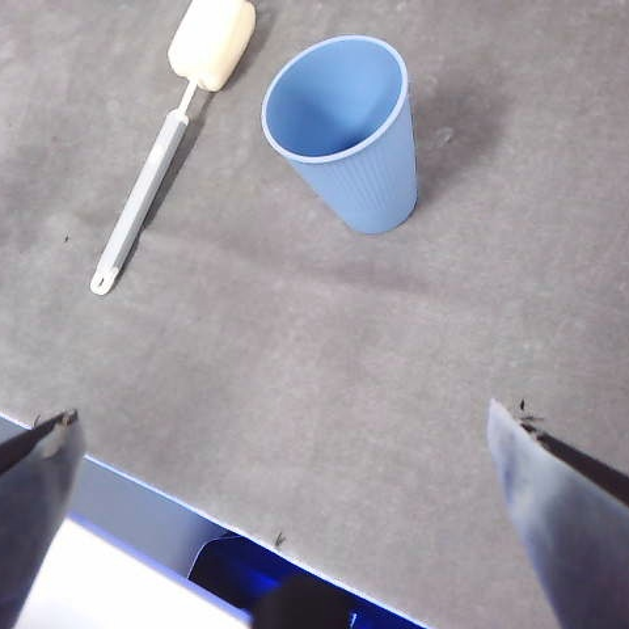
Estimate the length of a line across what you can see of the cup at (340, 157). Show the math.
Real size: about 11.3 cm
Opposite edges: (329, 40), (347, 225)
Size in the image = sqrt((347 - 329)^2 + (225 - 40)^2) = 186 px
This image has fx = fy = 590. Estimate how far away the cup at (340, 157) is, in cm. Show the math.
Depth = focal length * real size / size in the image = 590 * 11.3 / 186 = 35.8 cm
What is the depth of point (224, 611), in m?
0.358
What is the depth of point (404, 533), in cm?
33.6
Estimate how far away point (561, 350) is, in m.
0.339
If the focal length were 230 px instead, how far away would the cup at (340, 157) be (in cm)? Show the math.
Depth = focal length * real size / size in the image = 230 * 11.3 / 186 = 14.0 cm
